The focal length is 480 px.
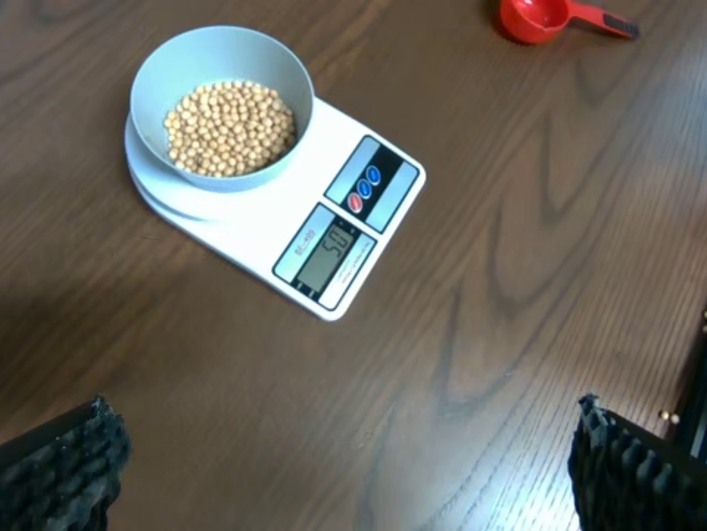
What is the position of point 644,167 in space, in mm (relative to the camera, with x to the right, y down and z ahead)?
(273, -92, 446)

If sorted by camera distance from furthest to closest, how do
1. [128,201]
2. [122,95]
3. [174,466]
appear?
1. [122,95]
2. [128,201]
3. [174,466]

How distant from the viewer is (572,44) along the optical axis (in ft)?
1.579

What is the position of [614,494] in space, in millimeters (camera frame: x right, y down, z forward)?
(47, 41, 85)

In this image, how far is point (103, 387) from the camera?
33.2 centimetres

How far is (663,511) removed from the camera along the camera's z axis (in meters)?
0.073

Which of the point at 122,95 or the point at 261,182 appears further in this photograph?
the point at 122,95

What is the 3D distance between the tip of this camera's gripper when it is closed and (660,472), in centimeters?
5.3

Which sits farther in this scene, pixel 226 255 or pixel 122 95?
pixel 122 95

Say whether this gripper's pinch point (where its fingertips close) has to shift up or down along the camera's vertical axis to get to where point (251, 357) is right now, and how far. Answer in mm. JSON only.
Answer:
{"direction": "down", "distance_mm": 34}

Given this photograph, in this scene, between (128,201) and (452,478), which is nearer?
(452,478)

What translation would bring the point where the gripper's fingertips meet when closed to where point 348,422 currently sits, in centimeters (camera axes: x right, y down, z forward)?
(-0.3, 7.9, 25.0)

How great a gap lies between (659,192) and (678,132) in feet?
0.250

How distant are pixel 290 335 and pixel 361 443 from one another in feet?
0.305

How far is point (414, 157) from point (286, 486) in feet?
0.919

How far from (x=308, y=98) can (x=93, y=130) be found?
7.51 inches

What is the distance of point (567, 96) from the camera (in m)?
0.460

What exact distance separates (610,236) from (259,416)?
0.331 meters

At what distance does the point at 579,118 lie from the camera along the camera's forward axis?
0.454m

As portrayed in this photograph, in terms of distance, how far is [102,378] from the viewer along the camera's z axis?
1.095 feet

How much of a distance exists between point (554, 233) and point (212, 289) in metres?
0.288

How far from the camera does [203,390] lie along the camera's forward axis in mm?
340

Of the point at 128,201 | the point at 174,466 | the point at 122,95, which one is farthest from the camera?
the point at 122,95

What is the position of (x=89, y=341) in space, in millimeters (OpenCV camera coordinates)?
(-189, 54, 340)

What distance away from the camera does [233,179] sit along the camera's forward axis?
1.022ft

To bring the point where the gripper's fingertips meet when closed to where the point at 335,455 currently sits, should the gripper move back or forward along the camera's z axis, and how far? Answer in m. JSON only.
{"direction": "forward", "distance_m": 0.242}

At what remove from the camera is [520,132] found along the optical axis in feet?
1.445
